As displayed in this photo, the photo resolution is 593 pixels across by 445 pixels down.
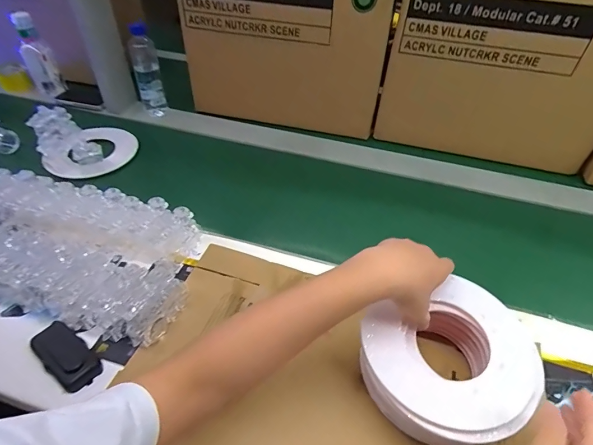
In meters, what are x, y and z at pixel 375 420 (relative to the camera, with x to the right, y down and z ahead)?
(0.098, 0.244, 0.453)

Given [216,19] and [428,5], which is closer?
[428,5]

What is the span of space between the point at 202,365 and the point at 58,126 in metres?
0.725

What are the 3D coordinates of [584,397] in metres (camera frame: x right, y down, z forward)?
(0.298, 0.181, 0.381)

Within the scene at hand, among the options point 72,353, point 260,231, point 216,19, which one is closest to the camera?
point 72,353

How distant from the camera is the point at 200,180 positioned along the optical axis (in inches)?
38.90

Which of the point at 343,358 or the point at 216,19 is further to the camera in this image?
the point at 216,19

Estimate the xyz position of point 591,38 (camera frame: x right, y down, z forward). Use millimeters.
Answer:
(536, -335, 670)

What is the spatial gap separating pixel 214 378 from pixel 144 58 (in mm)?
792

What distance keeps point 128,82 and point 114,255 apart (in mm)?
562

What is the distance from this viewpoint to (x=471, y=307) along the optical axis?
47.6 cm

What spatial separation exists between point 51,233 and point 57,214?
0.031 meters

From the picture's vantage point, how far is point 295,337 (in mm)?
395

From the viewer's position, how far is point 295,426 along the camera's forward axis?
1.430 ft

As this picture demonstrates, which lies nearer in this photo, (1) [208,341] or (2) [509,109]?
(1) [208,341]

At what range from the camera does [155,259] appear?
615 millimetres

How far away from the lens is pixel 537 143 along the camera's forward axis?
0.852 m

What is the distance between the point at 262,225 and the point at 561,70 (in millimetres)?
826

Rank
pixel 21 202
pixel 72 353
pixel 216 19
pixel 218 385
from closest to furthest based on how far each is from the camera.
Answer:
pixel 218 385, pixel 72 353, pixel 21 202, pixel 216 19

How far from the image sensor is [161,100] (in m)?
0.969

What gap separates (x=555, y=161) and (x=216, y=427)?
904mm

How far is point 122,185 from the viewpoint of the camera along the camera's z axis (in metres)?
0.845

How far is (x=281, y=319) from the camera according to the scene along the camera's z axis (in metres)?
0.388
